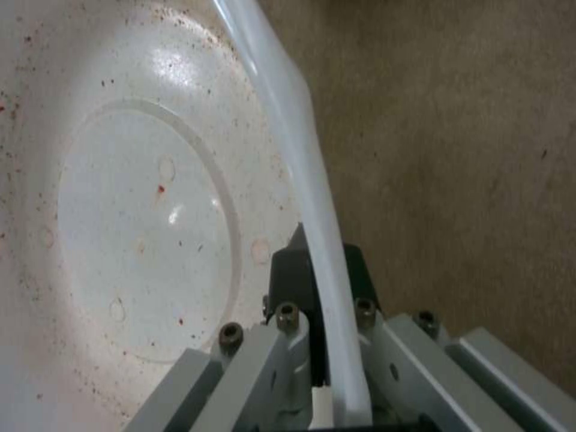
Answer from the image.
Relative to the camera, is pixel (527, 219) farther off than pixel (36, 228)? Yes.
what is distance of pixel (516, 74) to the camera 542 millimetres.
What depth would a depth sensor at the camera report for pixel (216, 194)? 160 millimetres.
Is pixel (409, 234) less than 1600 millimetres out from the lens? Yes.
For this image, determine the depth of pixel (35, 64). 154 millimetres.
